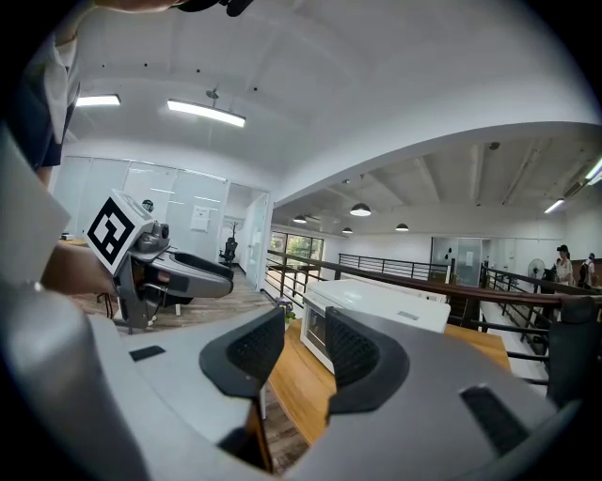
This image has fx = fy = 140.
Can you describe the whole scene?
Two grey jaws with black ribbed tips fill the foreground, with a white box-shaped appliance on a wooden surface just beyond them. On the left, another grey gripper-like device carries a cube with a black-and-white square marker, and part of a person is visible at the edge. Behind are glass partitions, dark railings, hanging lamps and people in the distance on the right.
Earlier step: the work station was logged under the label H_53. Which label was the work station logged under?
The work station was logged under the label H_53.
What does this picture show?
A wide-angle view past a gripper's two grey jaws with black tips shows a white appliance on a wooden surface in a bright, white-walled indoor space with railings.
Tell me the distance between the toaster oven near (356, 297) and the spot at pixel (362, 165). Reply in plain English.
The distance is about 1.51 metres.
